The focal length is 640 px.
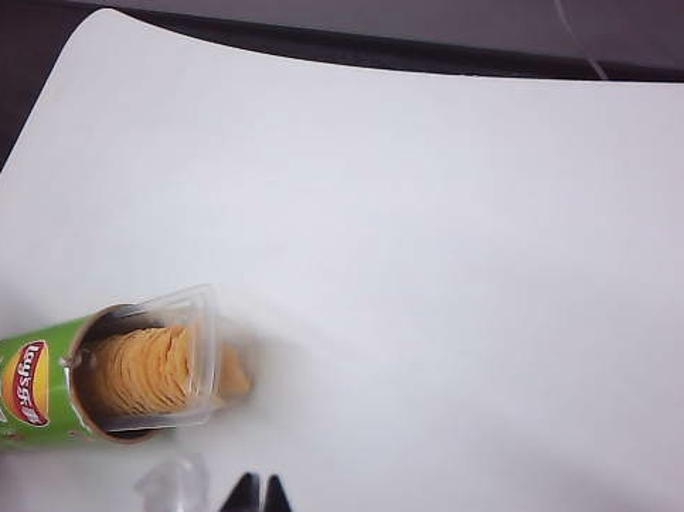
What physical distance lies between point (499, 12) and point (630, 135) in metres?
0.799

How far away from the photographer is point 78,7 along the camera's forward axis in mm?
2125

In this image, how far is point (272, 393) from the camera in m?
0.315

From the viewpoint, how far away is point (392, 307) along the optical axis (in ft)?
0.962

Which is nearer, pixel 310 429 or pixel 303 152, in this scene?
pixel 310 429

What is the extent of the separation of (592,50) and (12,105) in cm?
192.2

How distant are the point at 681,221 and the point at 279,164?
0.209 m

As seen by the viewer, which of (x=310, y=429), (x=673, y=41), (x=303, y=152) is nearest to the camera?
(x=310, y=429)

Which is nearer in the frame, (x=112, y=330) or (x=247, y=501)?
(x=247, y=501)

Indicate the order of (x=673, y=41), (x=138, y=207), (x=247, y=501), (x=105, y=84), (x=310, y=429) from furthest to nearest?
(x=673, y=41) → (x=105, y=84) → (x=138, y=207) → (x=310, y=429) → (x=247, y=501)

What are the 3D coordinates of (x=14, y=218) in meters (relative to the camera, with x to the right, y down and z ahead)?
(-0.275, -0.032, 0.534)

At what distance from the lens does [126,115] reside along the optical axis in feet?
1.593

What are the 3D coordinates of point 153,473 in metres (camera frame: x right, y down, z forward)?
(-0.099, 0.114, 0.340)

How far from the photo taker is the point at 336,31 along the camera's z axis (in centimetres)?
137.0

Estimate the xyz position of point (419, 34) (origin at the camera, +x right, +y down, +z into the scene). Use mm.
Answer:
(145, -413, 1194)

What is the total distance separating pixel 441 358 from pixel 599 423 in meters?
0.065

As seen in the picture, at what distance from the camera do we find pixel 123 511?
34.5 centimetres

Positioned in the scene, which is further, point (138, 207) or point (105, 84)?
point (105, 84)

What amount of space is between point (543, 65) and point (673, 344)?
2.970 ft

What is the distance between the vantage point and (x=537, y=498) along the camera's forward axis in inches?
9.23

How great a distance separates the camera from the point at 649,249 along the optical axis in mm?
241

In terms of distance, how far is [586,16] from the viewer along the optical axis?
0.861m

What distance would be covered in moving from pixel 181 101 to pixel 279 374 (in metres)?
0.229
